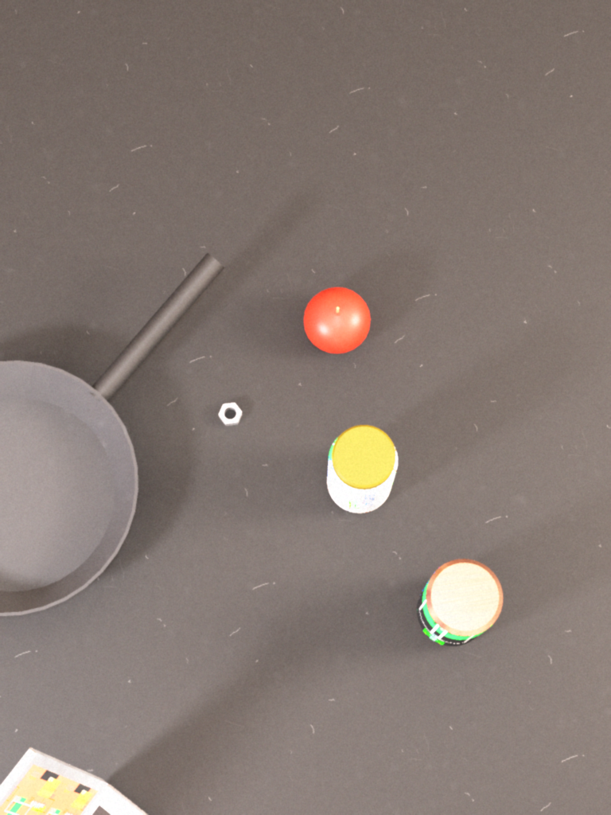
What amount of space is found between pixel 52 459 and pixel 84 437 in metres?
0.037

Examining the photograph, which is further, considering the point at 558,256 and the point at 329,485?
the point at 558,256

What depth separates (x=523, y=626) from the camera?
4.561 feet

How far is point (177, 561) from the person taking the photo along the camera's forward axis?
1.405 m

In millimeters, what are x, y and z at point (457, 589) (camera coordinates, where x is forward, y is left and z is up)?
(1277, -131, -156)

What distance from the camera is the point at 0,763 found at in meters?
1.362

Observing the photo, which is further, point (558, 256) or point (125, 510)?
point (558, 256)

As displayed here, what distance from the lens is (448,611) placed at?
4.174 feet

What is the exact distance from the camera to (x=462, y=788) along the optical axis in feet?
4.450

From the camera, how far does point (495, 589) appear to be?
1.277m

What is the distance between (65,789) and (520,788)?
1.346 ft

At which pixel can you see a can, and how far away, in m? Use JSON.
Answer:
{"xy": [459, 602], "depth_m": 1.274}

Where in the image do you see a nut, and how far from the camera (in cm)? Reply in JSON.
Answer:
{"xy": [228, 407], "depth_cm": 143.3}

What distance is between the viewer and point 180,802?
135.4 cm

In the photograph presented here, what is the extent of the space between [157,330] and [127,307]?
80 mm

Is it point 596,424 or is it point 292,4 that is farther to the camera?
point 292,4

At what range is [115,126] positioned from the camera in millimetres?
1509

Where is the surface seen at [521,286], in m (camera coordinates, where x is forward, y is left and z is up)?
(1.468, -0.213, 0.119)

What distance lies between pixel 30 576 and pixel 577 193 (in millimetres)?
655
